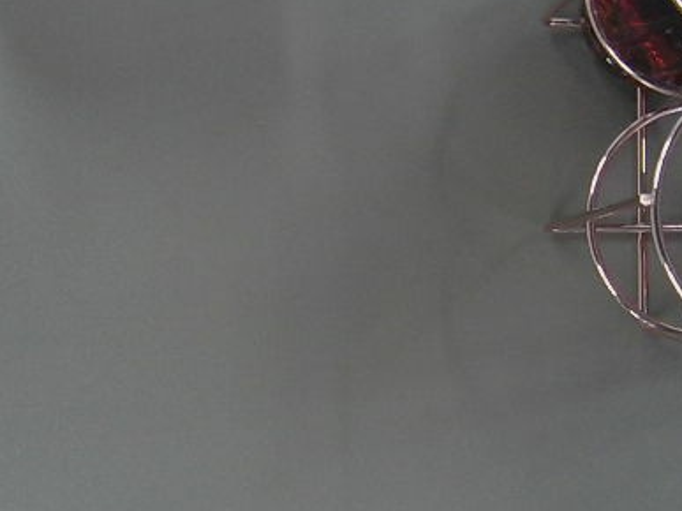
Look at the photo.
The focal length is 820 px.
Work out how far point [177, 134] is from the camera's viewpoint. Depth: 35.7 centimeters.
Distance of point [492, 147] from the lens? Roughly 36.0 centimeters from the viewpoint.
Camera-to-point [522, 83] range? Looks like 36.1 centimeters.
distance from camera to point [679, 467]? Roughly 36.0 centimeters.
